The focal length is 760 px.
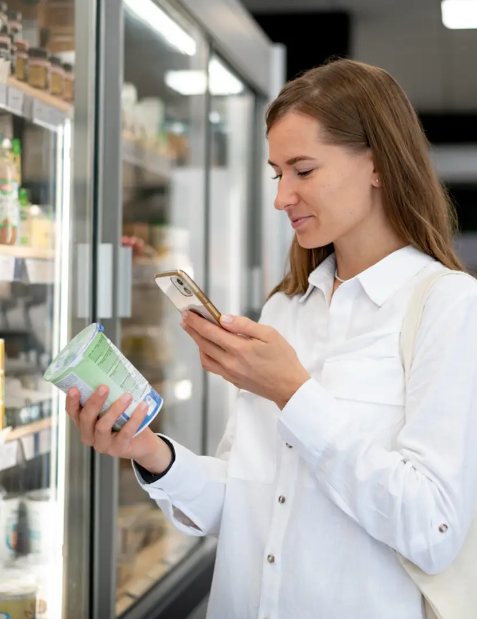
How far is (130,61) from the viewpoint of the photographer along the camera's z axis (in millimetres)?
2686

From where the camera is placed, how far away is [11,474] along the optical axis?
74.5 inches

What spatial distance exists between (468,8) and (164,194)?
123 inches

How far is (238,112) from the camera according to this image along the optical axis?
379 centimetres

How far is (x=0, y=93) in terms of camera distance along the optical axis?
1.71m

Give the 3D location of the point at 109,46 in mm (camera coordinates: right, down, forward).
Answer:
(-353, -717, 2062)

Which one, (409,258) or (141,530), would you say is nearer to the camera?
(409,258)

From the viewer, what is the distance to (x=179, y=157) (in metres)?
3.00

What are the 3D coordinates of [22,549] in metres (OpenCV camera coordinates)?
(-0.56, 0.62, 1.96)

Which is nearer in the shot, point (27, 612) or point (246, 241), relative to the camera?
point (27, 612)

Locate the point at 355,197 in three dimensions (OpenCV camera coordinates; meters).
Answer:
(0.20, -0.20, 1.32)

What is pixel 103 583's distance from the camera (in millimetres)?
2059

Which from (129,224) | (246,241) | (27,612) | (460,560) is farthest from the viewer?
(246,241)

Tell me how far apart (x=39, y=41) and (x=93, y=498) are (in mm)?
1214

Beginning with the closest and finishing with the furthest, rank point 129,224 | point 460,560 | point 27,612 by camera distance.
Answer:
point 460,560, point 27,612, point 129,224

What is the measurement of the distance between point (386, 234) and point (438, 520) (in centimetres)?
52

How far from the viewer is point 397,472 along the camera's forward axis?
1130mm

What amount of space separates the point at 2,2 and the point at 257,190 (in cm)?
237

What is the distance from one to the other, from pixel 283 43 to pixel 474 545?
455 centimetres

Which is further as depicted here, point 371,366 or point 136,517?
point 136,517

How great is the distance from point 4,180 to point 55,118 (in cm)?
24

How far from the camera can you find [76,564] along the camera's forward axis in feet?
6.59

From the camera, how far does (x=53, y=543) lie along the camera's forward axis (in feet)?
6.56
